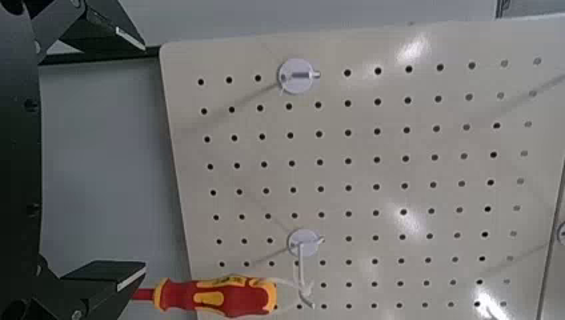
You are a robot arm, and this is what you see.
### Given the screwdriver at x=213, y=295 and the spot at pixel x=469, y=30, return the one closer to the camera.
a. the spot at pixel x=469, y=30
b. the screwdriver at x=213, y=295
b.

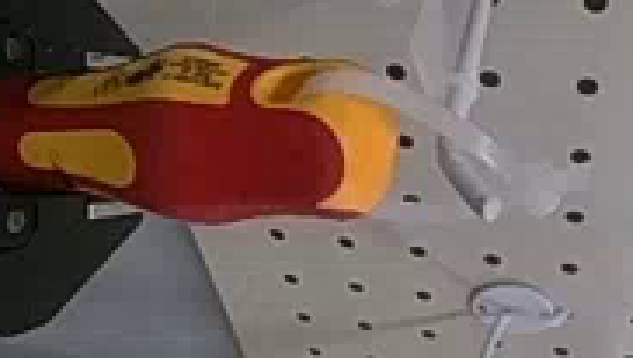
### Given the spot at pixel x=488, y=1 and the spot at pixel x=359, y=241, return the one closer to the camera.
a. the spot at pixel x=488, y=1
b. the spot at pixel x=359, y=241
a.

